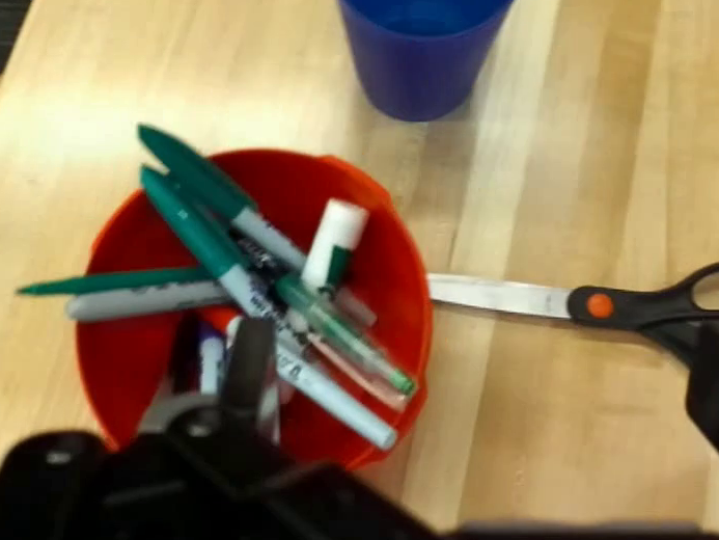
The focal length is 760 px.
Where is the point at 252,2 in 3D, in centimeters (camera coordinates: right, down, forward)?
(-6.0, -15.0, 42.5)

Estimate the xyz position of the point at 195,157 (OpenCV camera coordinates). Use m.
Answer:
(-0.066, -0.045, 0.305)

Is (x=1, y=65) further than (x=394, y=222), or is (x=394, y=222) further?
(x=1, y=65)

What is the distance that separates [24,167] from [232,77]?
12.2 cm

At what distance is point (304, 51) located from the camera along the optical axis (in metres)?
0.416

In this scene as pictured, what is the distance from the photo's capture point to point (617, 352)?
0.363 m

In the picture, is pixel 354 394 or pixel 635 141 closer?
pixel 354 394

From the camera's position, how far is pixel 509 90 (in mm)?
403

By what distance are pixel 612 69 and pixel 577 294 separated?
0.425ft

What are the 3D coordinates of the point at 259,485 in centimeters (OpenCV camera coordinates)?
(-1.2, 2.7, 9.4)

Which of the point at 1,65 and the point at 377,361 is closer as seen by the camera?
the point at 377,361

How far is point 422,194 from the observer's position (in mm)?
390

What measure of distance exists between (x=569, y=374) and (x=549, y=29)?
0.610 ft

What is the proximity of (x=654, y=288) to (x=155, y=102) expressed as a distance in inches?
10.86

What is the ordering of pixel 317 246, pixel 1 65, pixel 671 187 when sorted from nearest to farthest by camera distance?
pixel 317 246 < pixel 671 187 < pixel 1 65

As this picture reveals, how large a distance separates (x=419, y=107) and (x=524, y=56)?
0.241 ft

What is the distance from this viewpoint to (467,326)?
37.0 centimetres

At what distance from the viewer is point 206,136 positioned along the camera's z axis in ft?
1.327

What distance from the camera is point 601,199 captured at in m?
0.385

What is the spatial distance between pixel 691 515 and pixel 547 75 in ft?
0.744

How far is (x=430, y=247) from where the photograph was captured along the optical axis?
0.382 metres

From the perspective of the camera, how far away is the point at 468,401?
1.183 ft

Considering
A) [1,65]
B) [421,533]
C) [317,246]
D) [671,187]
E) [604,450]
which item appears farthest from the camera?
[1,65]
